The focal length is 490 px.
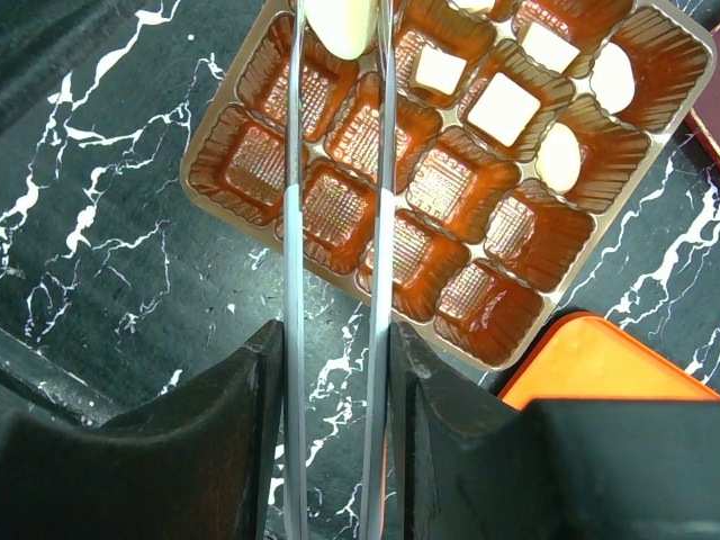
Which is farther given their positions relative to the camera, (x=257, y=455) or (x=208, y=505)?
(x=257, y=455)

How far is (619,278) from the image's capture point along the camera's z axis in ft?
0.96

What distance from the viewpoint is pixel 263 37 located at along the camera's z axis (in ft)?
0.67

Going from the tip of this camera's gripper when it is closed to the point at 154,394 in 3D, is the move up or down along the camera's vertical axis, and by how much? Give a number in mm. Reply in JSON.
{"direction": "down", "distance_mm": 59}

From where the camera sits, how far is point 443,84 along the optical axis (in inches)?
8.84

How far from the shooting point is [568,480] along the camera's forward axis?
1.26 inches

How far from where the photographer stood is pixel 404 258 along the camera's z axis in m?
0.27

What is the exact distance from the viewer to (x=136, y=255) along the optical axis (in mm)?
286

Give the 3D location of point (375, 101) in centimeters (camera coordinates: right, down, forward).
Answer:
(0.8, -8.6, 25.0)

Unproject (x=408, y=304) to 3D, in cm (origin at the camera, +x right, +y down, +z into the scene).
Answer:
(2.5, 1.8, 24.9)

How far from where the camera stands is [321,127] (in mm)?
255

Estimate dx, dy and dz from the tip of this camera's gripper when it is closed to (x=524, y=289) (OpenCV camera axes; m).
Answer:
(0.089, -0.009, 0.093)

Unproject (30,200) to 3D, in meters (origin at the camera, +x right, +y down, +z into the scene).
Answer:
(-0.189, -0.040, 0.278)

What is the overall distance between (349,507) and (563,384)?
6.33 inches

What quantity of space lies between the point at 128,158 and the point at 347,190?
12.6 cm

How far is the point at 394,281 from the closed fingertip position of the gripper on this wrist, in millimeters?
126

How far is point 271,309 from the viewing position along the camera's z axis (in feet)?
0.96

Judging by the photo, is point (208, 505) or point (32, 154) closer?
point (208, 505)

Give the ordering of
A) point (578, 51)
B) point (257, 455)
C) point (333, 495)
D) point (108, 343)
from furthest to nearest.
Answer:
point (333, 495) > point (108, 343) > point (578, 51) > point (257, 455)

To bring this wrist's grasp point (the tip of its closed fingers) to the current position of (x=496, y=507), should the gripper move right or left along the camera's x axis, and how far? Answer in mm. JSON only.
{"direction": "right", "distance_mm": 21}

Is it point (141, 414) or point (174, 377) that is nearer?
point (141, 414)

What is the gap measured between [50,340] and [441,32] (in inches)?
11.13

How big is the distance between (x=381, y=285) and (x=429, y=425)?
0.07 meters

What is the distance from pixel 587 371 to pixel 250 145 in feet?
0.79

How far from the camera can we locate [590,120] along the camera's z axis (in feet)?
0.77

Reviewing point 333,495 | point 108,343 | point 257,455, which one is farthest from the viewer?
point 333,495

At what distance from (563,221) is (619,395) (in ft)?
0.46
